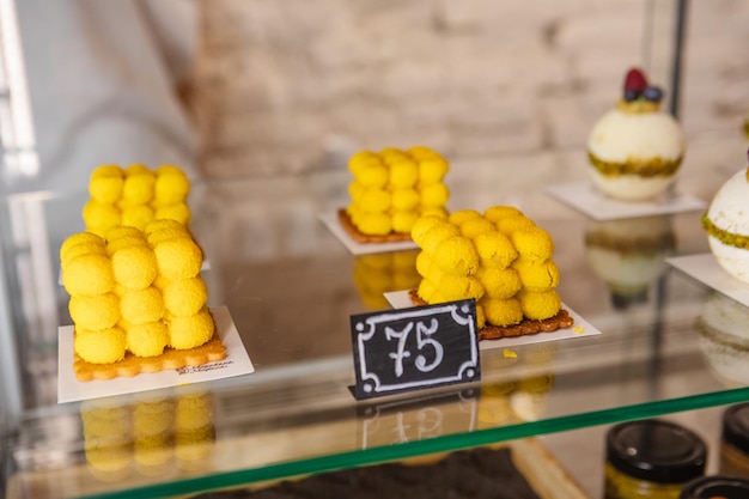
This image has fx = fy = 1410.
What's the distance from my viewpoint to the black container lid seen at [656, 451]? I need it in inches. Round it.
36 in
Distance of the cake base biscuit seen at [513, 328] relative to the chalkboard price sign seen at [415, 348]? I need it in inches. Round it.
3 in
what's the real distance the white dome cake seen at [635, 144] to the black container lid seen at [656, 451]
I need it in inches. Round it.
8 in
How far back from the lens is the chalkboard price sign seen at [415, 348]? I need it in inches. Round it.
26 in
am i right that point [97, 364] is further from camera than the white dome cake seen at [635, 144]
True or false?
false
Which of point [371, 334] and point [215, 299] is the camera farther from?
point [215, 299]
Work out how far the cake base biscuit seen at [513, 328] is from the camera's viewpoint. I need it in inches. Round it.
28 in
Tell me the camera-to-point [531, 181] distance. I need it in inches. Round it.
38 in
